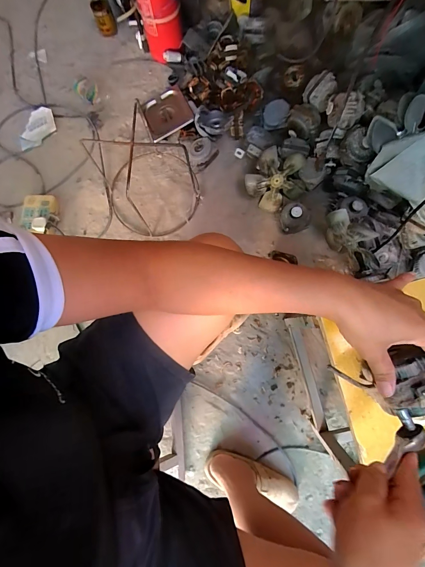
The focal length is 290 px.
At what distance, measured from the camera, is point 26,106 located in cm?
97.3

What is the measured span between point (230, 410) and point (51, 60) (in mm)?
1347

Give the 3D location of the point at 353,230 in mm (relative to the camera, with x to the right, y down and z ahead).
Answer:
(355, -134, 725)

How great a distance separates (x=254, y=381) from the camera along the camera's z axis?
2.649 ft

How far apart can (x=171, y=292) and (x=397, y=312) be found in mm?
222

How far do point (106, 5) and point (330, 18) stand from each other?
750 millimetres

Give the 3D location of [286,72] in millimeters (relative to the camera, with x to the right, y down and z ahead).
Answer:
(216, -615, 838)

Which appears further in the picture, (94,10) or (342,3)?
(94,10)

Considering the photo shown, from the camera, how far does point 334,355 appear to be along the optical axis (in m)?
0.41

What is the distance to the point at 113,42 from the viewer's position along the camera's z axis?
1.05 metres

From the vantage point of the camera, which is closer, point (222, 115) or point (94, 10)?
point (222, 115)

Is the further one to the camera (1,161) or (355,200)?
(1,161)

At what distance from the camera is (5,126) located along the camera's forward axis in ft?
3.20

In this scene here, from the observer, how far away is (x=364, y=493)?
0.779 ft

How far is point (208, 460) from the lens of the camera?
30.16 inches

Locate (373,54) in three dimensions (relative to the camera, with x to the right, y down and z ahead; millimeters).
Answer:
(456, -649, 818)

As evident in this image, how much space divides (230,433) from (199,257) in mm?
655

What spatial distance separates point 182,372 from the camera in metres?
0.42

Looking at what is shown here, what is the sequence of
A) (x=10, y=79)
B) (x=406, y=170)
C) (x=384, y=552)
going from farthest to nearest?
(x=10, y=79), (x=406, y=170), (x=384, y=552)

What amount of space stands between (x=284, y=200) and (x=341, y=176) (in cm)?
17.4

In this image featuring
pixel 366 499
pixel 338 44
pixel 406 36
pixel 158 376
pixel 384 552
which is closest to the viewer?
pixel 384 552

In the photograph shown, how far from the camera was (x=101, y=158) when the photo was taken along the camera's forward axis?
959 millimetres

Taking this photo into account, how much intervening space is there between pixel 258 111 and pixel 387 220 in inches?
20.34
